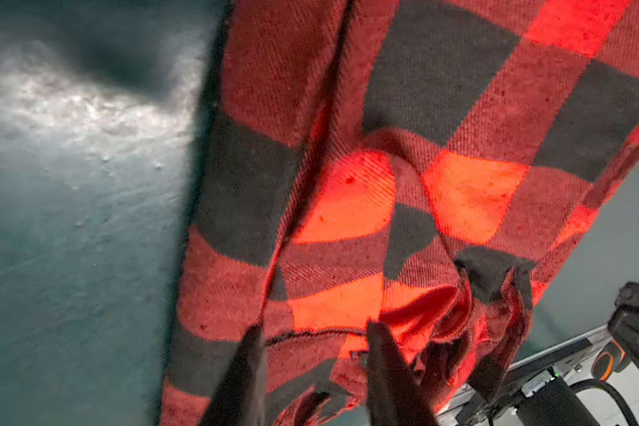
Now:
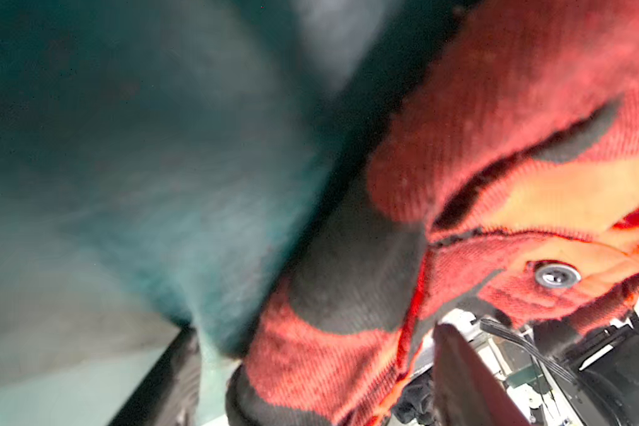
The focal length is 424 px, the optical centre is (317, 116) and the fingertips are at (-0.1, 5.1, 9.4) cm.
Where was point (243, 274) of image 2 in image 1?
[135, 362]
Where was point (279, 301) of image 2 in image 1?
[167, 384]
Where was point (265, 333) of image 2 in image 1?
[165, 406]
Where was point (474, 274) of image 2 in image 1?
[302, 363]
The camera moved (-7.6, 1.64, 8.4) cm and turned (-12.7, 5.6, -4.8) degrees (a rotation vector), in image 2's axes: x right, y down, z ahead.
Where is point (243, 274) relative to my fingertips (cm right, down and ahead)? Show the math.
Same point in image 1: (135, 362)
Lens distortion: small
Without the rotation = (135, 362) rotated by (12.7, -5.6, 4.8) degrees = (88, 241)
Shift in x = 88 - 243 = -155 px
Pixels from centre = 88 - 317 = -229 px
Depth = (focal length * move right - pixels from centre * move ahead) / shift = (424 * (-7.6) - (-229) * 8.4) / (-155) = (-3222.4 - (-1923.6)) / (-155) = -1298.8 / (-155) = 8.4 cm
Right of the camera ≈ -1.5 cm
Down from the camera ≈ 2.9 cm
Offset = (right, down, depth) - fingertips = (-1.5, 2.9, 8.4) - (-0.1, 5.1, 9.4) = (-1.4, -2.2, -1.0) cm
Between the fingers? no
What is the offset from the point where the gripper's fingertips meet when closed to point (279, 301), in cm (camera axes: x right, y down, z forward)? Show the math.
Same point in image 1: (167, 384)
Lens distortion: small
Without the rotation = (167, 384) rotated by (12.7, -5.6, 4.8) degrees = (120, 261)
Shift in x = 120 - 279 = -159 px
Pixels from centre = 120 - 317 = -197 px
Depth = (focal length * move right - pixels from centre * move ahead) / shift = (424 * (-7.6) - (-197) * 8.4) / (-159) = (-3222.4 - (-1654.8)) / (-159) = -1567.6 / (-159) = 9.9 cm
Right of the camera ≈ -0.9 cm
Down from the camera ≈ 4.0 cm
Offset = (right, down, depth) - fingertips = (-0.9, 4.0, 9.9) - (-0.1, 5.1, 9.4) = (-0.8, -1.1, 0.5) cm
Between the fingers? maybe
